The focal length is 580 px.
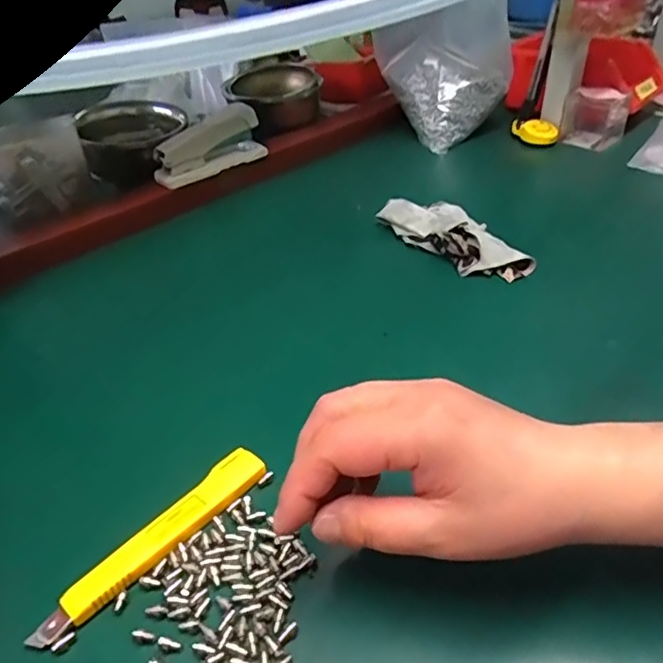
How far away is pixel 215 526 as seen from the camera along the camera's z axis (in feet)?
0.972

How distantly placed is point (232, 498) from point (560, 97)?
634 millimetres

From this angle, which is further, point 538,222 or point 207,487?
point 538,222

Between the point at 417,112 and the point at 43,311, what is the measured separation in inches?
19.05

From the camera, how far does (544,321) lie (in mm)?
747

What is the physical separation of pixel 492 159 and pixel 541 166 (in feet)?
0.240

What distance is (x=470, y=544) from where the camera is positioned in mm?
222

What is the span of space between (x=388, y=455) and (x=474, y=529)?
43 millimetres

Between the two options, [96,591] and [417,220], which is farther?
[417,220]

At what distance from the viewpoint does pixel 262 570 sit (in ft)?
0.904

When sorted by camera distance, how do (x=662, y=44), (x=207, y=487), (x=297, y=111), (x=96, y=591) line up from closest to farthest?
(x=96, y=591) → (x=207, y=487) → (x=297, y=111) → (x=662, y=44)

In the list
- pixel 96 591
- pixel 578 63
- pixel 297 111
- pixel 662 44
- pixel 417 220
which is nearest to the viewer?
pixel 96 591

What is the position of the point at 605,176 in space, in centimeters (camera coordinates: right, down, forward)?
(27.8, -15.7, 59.4)

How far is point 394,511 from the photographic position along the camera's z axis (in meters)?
0.231

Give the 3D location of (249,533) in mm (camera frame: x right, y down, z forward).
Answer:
(-41, 101, 292)

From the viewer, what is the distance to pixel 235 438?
0.548 meters

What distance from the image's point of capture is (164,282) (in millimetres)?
597

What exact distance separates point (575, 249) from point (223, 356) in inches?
16.22

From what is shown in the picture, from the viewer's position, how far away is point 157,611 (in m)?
0.262

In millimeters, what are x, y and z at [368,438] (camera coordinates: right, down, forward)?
(14, 41, 223)

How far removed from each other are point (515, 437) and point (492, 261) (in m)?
0.273

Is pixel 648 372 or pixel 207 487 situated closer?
pixel 207 487

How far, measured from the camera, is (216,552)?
0.933 ft
